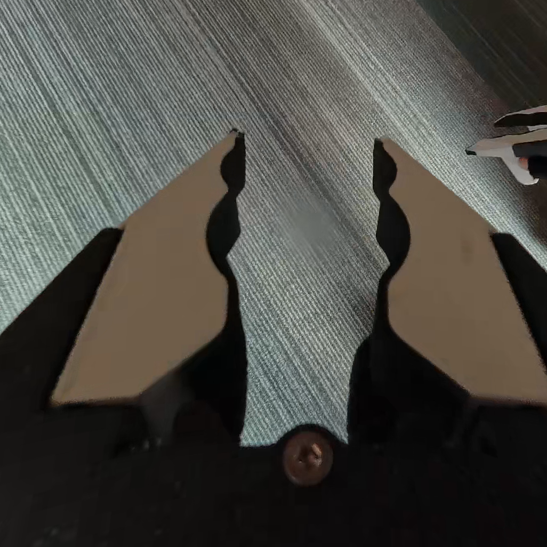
camera distance: point [384, 319] less than point [332, 118]? Answer yes or no.
=> yes
Along the viewing direction, how far away is point [544, 55] (centimeters)? Use a full sentence.
=> Seen from the camera, point [544, 55] lies at a depth of 78.4 cm.
What's the z-distance of point [306, 218] from the camera (centimeters)? Use a full sentence.
=> The camera sees point [306, 218] at a depth of 68.8 cm.
Estimate the distance that separates point [306, 218] and point [56, 24]. (in centimeters) Use a full sentence.
=> The distance of point [306, 218] from point [56, 24] is about 55.5 cm.
